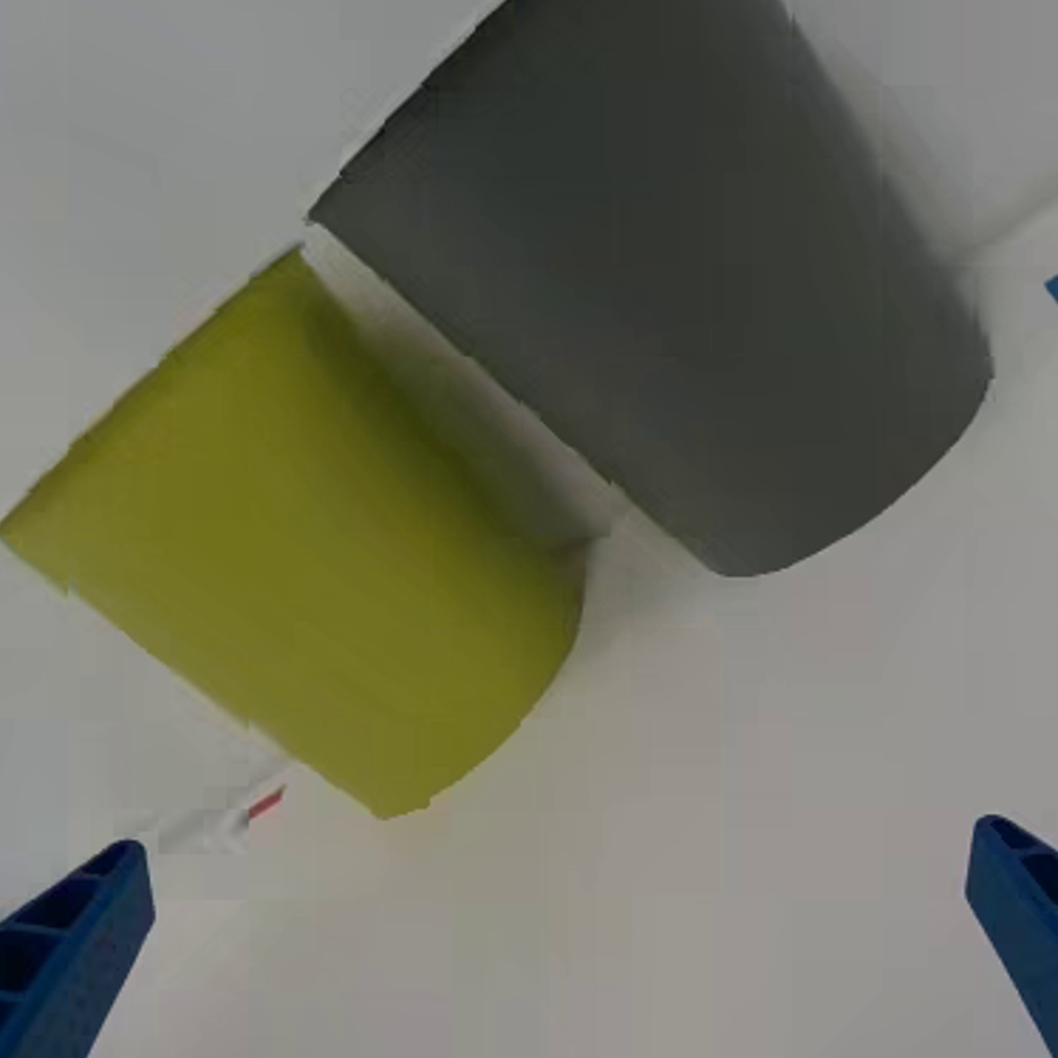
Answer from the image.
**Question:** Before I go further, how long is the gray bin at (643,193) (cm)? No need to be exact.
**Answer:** From one end to the other, the gray bin at (643,193) is roughly 23 centimeters.

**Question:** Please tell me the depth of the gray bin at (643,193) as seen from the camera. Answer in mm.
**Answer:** The distance from the camera to the gray bin at (643,193) is 373 millimeters.

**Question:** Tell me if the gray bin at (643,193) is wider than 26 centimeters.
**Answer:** No.

